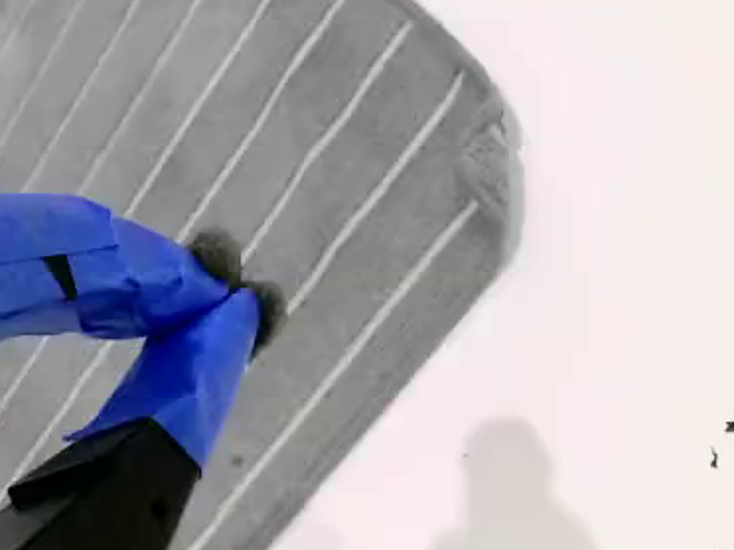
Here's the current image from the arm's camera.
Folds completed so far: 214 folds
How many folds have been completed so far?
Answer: So far, 214 folds have been completed.
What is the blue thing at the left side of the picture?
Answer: It is a gripper's fingers, covered in blue material.
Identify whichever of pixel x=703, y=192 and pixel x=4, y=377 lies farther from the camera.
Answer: The more distant is pixel x=4, y=377.
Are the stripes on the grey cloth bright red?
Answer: No, they are whitish.
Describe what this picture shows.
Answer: A gripper with blue-covered fingers is over a grey cloth with pale stripes, which lies on a white surface.
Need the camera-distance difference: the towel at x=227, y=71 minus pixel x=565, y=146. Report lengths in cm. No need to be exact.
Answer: Estimated 6 centimeters.
